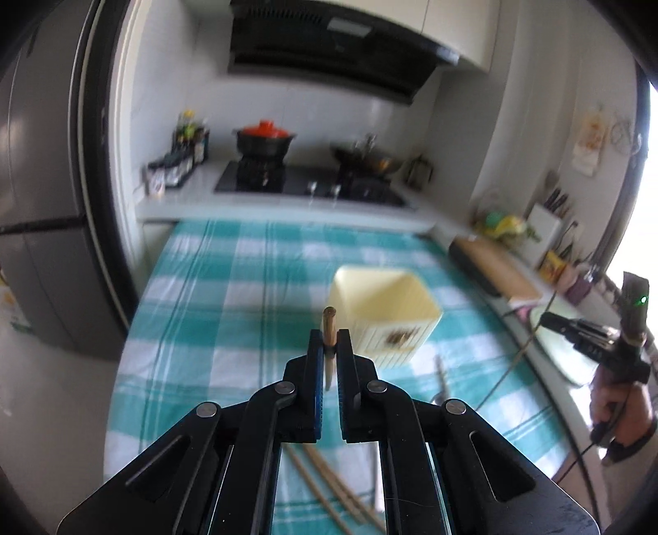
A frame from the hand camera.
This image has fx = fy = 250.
please estimate depth for the point at (x=321, y=278)
Give it in metres. Number only. Answer: 0.584
please estimate depth for the point at (x=194, y=255)
Give it in metres. Number only. Answer: 0.554
please estimate depth for the point at (x=385, y=177)
Give it in metres. Number only. Answer: 0.988
please estimate depth for the point at (x=143, y=184)
Give it in metres. Number only. Answer: 0.615
please estimate depth for the point at (x=482, y=235)
Give it in metres. Number only. Answer: 0.926
please estimate depth for the point at (x=167, y=420)
Give it in metres. Number only. Answer: 0.260
In this picture, how far from the camera is the point at (x=182, y=411), in metres? Number only. Answer: 0.279
